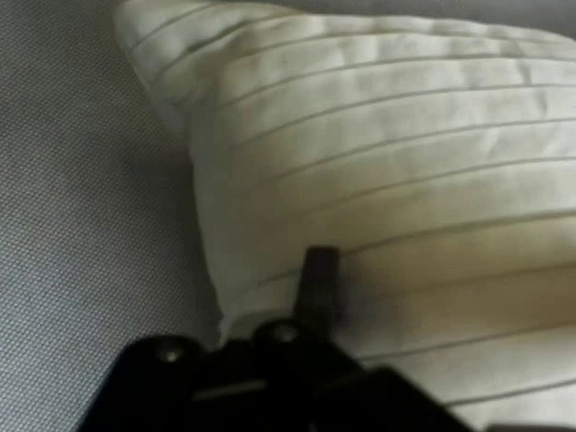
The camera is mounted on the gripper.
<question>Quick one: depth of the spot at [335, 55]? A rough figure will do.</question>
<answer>18 cm.</answer>
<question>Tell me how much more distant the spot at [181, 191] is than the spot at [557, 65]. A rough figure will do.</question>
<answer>8 cm.</answer>
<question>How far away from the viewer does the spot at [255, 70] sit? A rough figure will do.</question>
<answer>18 cm.</answer>
